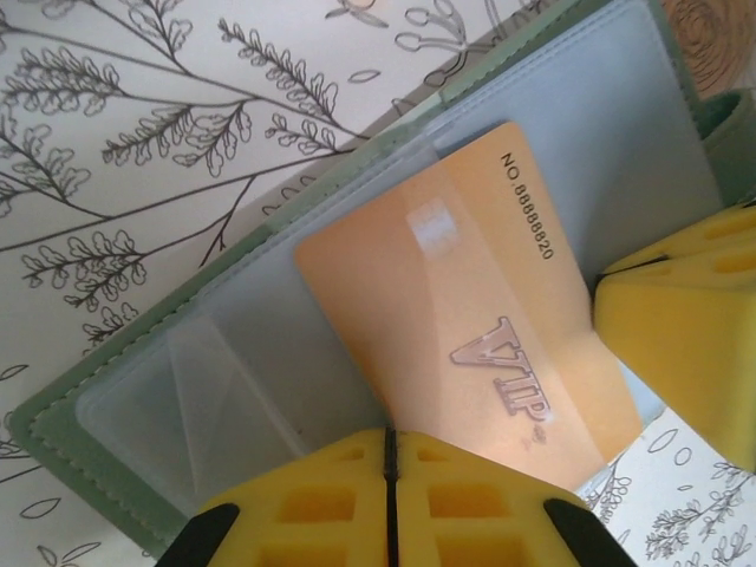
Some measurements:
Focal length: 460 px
**Given the wrist camera frame, should the end effector be moved up or down to point directly at the card holder at (242, 354)?**
up

**For the next grasp on the tan-orange credit card, shift left or shift right?**
right

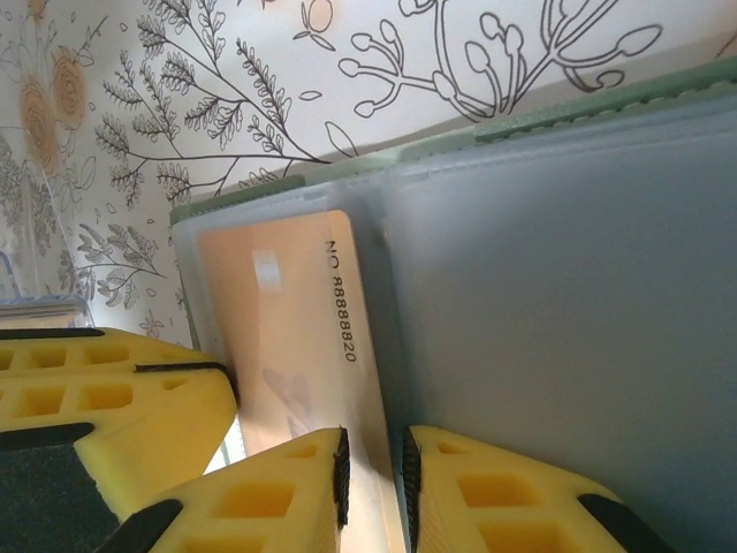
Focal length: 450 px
**Given the wrist camera frame, should the end effector be moved up or down to point directly at the tan-orange credit card?**
up

**For the next grasp on the tan-orange credit card, shift left or shift right?**
left

